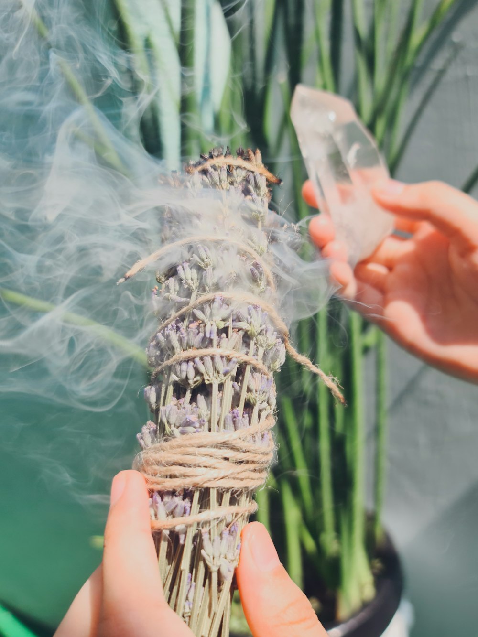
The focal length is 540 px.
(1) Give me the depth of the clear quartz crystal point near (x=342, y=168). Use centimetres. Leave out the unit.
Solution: 21.0
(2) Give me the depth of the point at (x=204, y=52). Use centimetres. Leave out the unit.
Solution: 26.6
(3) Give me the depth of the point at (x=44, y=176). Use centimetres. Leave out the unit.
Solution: 25.7
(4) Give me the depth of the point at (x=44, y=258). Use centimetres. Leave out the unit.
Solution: 26.7
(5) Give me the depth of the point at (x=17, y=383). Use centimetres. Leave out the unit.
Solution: 26.8
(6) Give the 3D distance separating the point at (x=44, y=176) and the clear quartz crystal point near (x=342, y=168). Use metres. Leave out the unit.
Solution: 0.141
